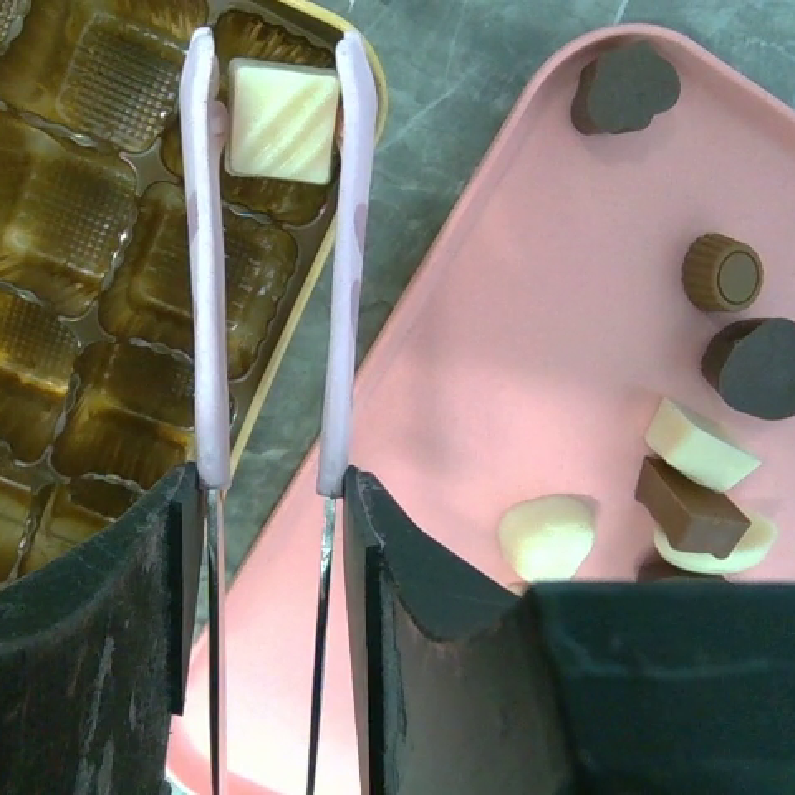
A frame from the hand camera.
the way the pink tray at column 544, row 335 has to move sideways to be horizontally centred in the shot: left.
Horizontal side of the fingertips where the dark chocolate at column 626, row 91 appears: right
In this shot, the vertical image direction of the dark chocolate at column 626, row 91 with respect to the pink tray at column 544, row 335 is up.
